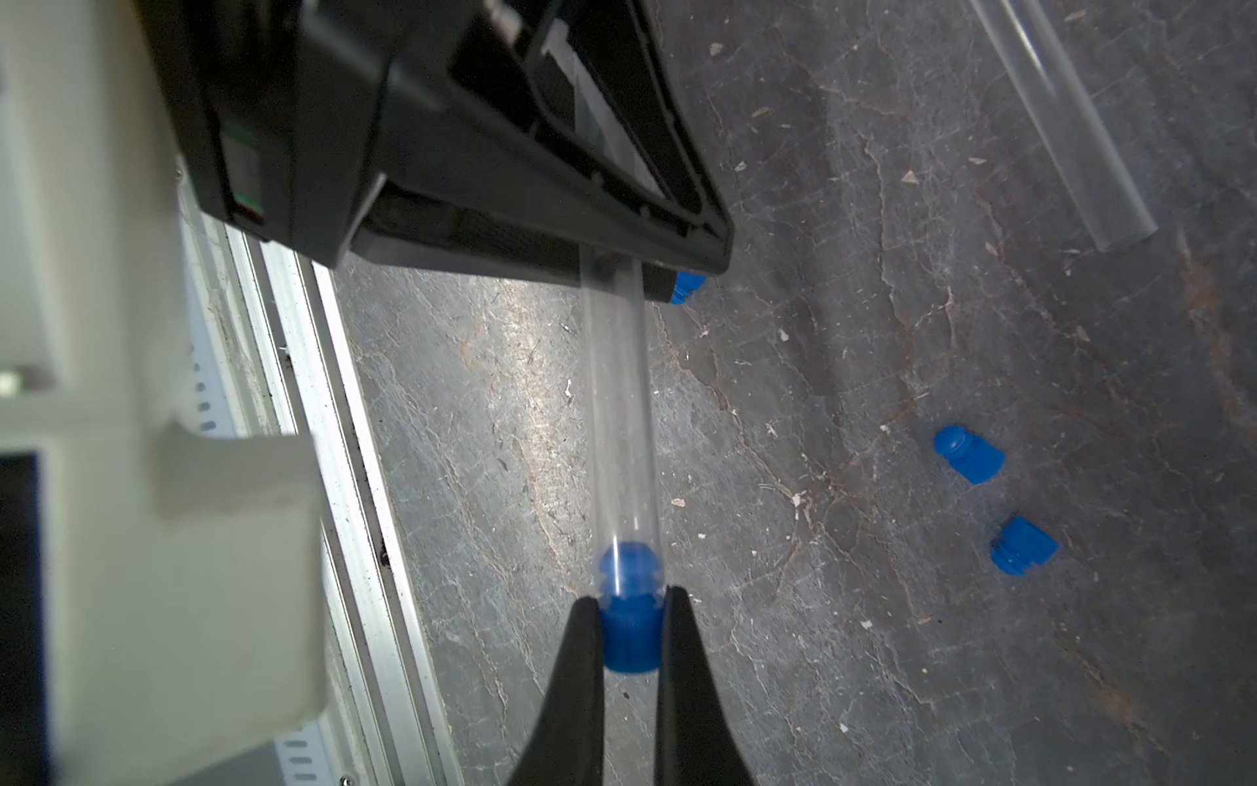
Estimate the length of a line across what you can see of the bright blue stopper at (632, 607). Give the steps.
Actual size ~ 1.3 cm
Endpoints: (600, 609), (663, 606)
Apparent size = sqrt((663 - 600)**2 + (609 - 606)**2) = 63 px
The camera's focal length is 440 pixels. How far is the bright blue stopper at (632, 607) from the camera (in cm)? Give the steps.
Depth = focal length * actual size / apparent size = 440 * 1.3 / 63 = 9.1 cm
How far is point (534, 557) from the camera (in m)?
0.23
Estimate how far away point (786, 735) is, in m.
0.22
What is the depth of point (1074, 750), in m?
0.20
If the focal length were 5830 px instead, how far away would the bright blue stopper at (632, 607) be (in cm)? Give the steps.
Depth = focal length * actual size / apparent size = 5830 * 1.3 / 63 = 120.3 cm
